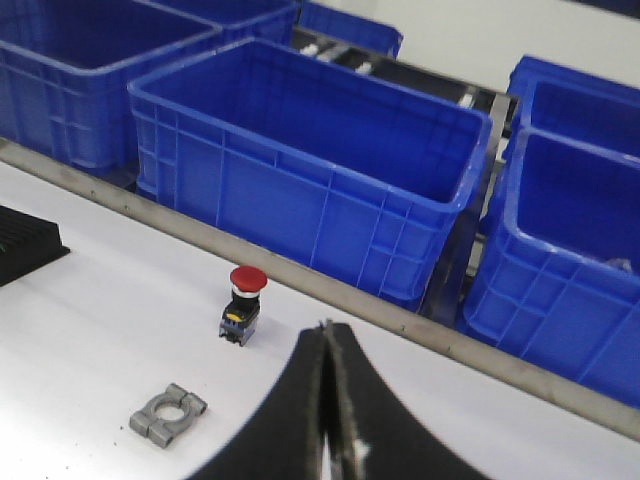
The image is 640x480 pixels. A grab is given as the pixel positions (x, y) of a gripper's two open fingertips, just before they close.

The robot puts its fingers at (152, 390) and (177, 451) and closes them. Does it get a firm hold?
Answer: Yes

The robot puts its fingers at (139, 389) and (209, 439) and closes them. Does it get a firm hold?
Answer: Yes

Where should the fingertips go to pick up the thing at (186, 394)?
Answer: [[139, 399], [198, 436]]

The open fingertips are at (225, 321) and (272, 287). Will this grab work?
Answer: Yes

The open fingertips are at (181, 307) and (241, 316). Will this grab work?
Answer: No

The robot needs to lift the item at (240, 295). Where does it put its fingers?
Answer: [[215, 295], [271, 306]]

